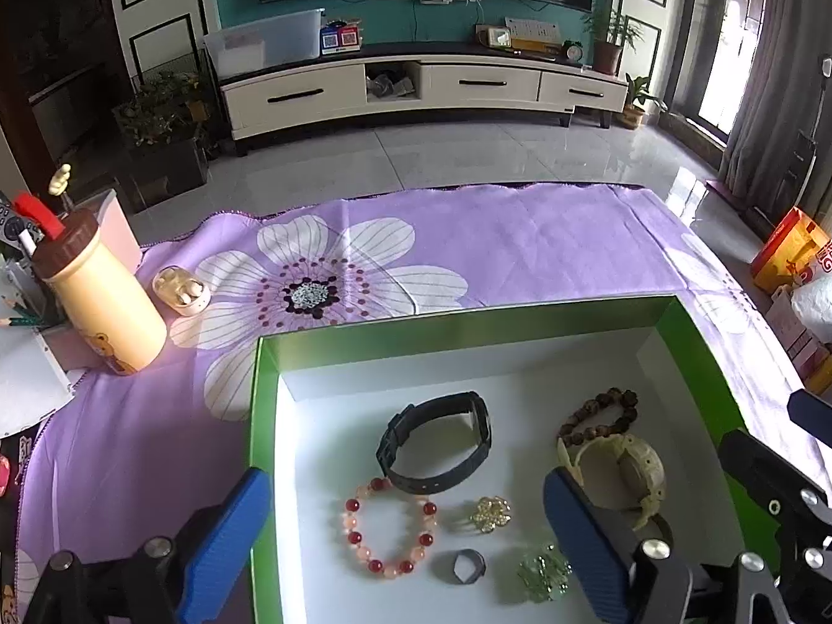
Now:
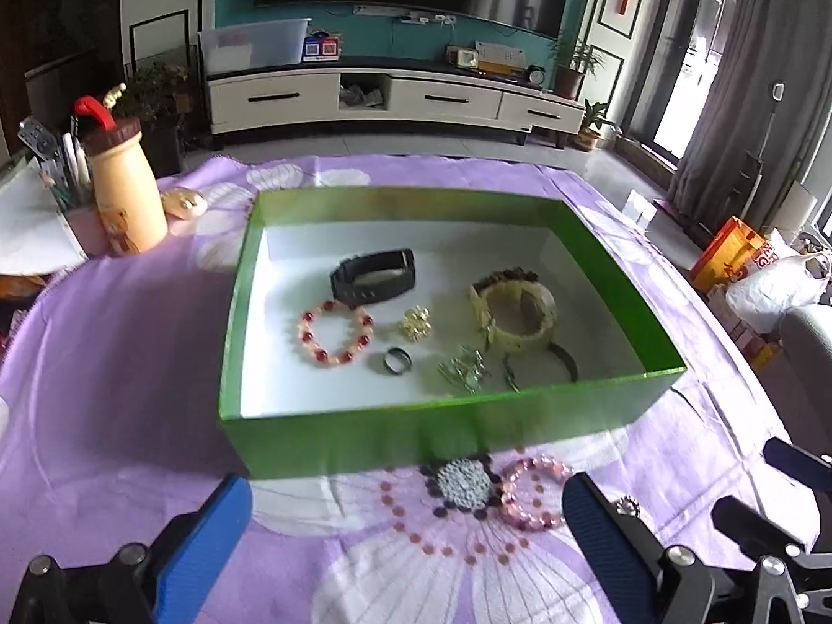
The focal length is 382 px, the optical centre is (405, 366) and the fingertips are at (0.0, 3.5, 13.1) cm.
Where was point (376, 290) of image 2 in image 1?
[440, 480]
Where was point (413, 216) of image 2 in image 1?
[483, 341]
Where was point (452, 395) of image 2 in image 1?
[533, 604]
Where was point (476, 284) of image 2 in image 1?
[565, 431]
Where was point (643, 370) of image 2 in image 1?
[743, 547]
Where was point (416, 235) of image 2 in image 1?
[487, 360]
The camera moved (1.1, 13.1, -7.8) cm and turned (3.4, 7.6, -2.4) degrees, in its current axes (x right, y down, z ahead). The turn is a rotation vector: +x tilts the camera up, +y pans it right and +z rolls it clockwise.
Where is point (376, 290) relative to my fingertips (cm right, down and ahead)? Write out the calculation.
Same point in image 1: (440, 480)
Lens distortion: small
With the camera's turn undone = (440, 480) rotated by (-3.4, -7.6, 2.4) degrees = (384, 505)
Parallax in y = 505 - 290 = 215 px
Pixels from centre = 505 - 366 = 139 px
Depth = (focal length * move down - pixels from centre * move ahead) / parallax = (382 * 13.1 - 139 * (-7.8)) / 215 = (5004.2 - (-1084.2)) / 215 = 6088.4 / 215 = 28.3 cm
Right of the camera = (x - centre x) * depth / focal length = (376 - 405) * 28.3 / 382 = -2.1 cm
Down from the camera = (y - centre y) * depth / focal length = (290 - 366) * 28.3 / 382 = -5.6 cm
From the fingertips = (right, down, depth) - fingertips = (-2.1, -5.6, 28.3) - (0.0, 3.5, 13.1) = (-2.1, -9.1, 15.2) cm
Would the fingertips close on that exact spot? no
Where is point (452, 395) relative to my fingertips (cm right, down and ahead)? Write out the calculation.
Same point in image 1: (533, 604)
Lens distortion: too large to triangulate
Depth by eye: about 26.1 cm
Right of the camera = (x - centre x) * depth / focal length = (452 - 405) * 26.1 / 382 = 3.2 cm
Down from the camera = (y - centre y) * depth / focal length = (395 - 366) * 26.1 / 382 = 2.0 cm
From the fingertips = (right, down, depth) - fingertips = (3.2, 2.0, 26.1) - (0.0, 3.5, 13.1) = (3.2, -1.5, 13.0) cm
Would the fingertips close on that exact spot? no
